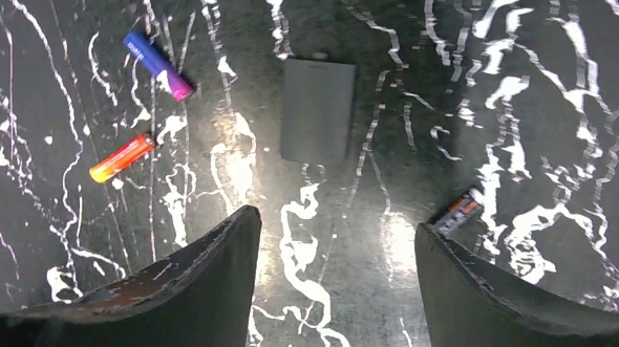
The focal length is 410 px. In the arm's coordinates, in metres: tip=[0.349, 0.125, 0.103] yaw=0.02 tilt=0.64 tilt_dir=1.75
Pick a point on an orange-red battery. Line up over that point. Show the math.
Orange-red battery: pixel (141, 145)
Where the gripper would land: (356, 178)
Gap right in the picture ≈ -0.124 m
Gap up in the picture ≈ 0.021 m
Picture right, in the arm's axes = (cos(yaw), sin(yaw)) = (cos(0.02), sin(0.02)) = (1.000, 0.020)
Picture up, in the arm's axes = (-sin(yaw), cos(yaw)) = (-0.020, 1.000)
Move = gap right · picture right + gap up · picture up = -0.124 · (1.000, 0.020) + 0.021 · (-0.020, 1.000) = (-0.124, 0.019) m
Target = tip + move = (0.349, 0.125) + (-0.124, 0.019) = (0.225, 0.144) m
Length of the move = √((-0.124)² + 0.019²) = 0.125 m
Already lined up (within 0.02 m)? 0.125 ≥ 0.02, so no
